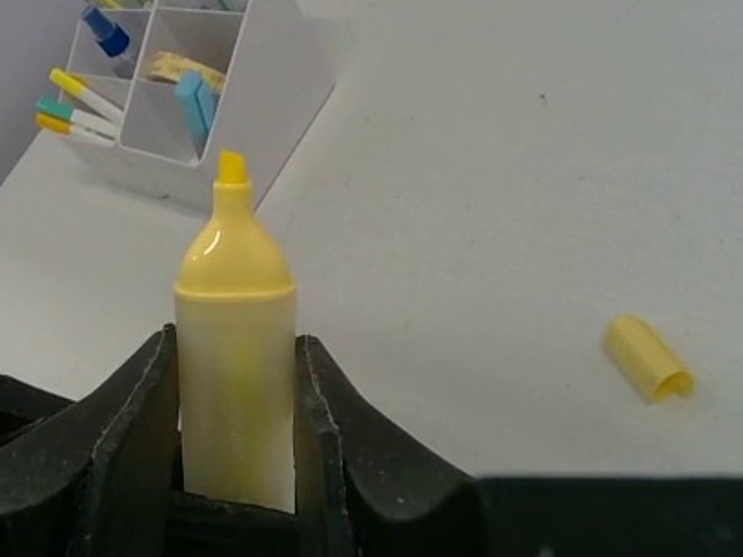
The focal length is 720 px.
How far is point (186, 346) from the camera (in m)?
0.140
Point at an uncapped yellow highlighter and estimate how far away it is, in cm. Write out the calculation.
Position in the image: (232, 355)
Endpoints: (235, 153), (235, 501)
Apparent span = 501 - 153 = 348 px
Actual span: about 7.0 cm
Depth = focal length * actual span / apparent span = 720 * 7.0 / 348 = 14.5 cm
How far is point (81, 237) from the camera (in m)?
0.623
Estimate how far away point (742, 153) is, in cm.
38.4
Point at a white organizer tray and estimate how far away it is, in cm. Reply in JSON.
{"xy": [277, 82], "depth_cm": 51.4}
